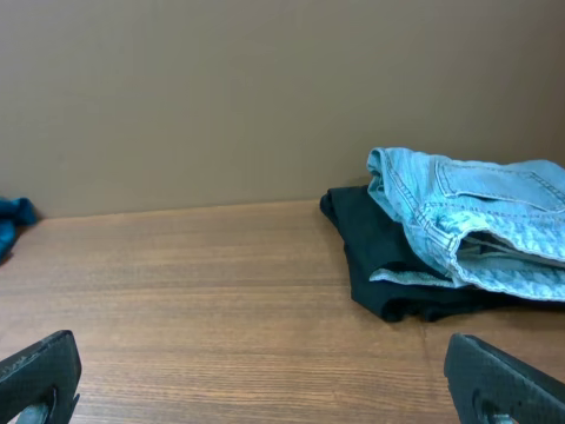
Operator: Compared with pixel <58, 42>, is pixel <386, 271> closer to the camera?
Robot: yes
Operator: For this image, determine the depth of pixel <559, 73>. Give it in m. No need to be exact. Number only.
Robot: 0.51
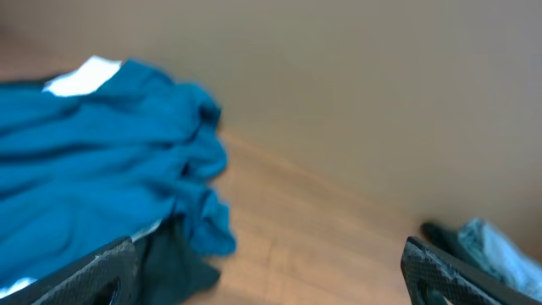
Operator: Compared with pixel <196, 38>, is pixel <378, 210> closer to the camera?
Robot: no
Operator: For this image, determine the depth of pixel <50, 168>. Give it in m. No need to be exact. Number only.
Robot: 0.28
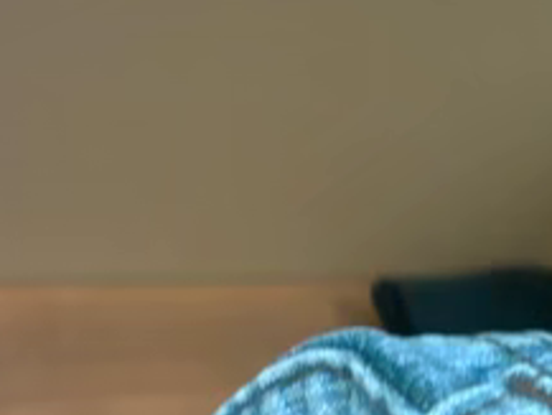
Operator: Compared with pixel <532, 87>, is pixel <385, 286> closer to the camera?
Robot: no
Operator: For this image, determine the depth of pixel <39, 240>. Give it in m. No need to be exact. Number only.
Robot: 0.78
